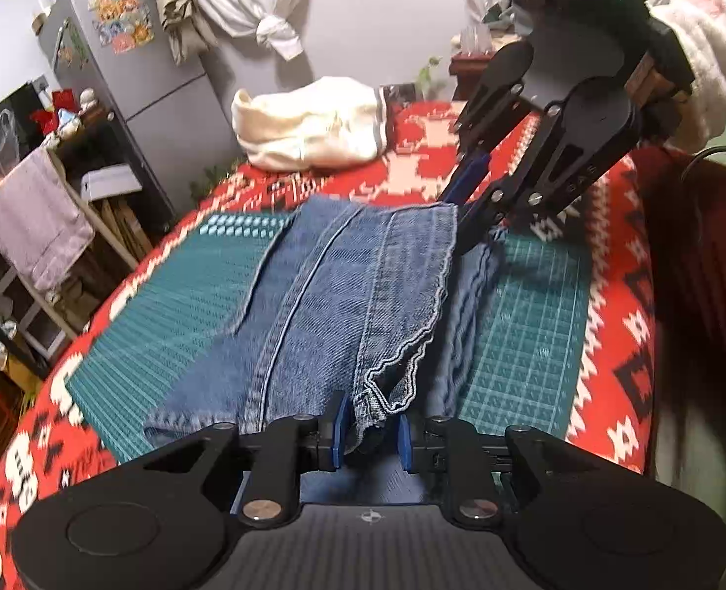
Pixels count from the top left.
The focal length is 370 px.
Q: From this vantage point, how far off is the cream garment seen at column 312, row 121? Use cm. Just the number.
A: 41.6
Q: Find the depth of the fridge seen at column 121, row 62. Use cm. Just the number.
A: 104.8
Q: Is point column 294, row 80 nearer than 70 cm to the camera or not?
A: No.
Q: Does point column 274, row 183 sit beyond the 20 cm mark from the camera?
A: Yes.
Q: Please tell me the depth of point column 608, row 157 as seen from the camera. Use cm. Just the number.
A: 15.1
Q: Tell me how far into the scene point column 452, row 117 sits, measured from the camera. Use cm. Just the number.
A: 49.2
